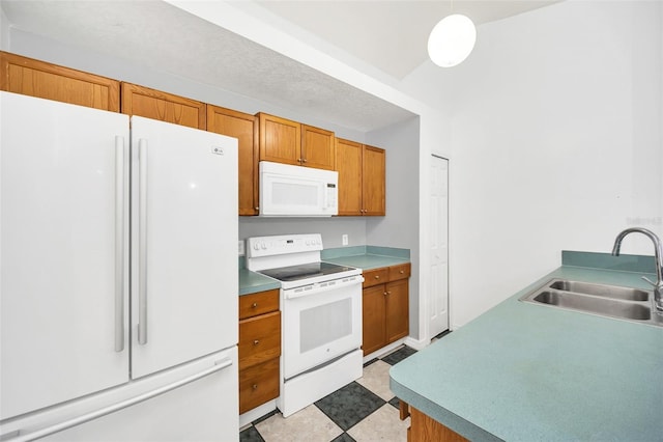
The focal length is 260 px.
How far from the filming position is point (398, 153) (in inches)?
116

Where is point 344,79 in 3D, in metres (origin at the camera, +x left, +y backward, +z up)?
(-0.10, -2.09, 1.15)

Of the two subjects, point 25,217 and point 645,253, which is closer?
point 25,217

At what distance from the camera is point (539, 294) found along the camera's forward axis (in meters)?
1.51

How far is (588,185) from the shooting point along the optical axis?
2.25m

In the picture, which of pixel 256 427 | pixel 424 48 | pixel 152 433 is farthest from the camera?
pixel 424 48

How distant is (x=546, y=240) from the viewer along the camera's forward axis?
2.46 m

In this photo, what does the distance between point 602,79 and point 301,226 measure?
2.92 m

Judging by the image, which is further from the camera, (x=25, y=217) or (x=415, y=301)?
(x=415, y=301)

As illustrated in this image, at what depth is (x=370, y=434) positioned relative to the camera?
1.67 m

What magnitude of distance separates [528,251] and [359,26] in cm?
258

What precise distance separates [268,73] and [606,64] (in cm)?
277

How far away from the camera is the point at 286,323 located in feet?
6.02

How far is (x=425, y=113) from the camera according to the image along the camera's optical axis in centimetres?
277

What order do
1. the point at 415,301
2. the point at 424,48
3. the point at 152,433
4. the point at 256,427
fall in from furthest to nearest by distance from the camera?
the point at 415,301
the point at 424,48
the point at 256,427
the point at 152,433

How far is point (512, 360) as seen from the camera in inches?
30.7

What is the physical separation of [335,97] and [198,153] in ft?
4.91

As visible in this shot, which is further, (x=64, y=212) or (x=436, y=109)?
(x=436, y=109)

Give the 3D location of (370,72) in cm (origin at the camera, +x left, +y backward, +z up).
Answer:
(-35, -229, 132)

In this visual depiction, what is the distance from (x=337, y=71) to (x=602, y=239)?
2622mm

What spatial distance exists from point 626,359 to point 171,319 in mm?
1676

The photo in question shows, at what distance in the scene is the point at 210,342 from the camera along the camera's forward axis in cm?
131

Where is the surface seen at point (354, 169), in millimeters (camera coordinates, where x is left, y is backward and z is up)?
(-253, -2799, 556)
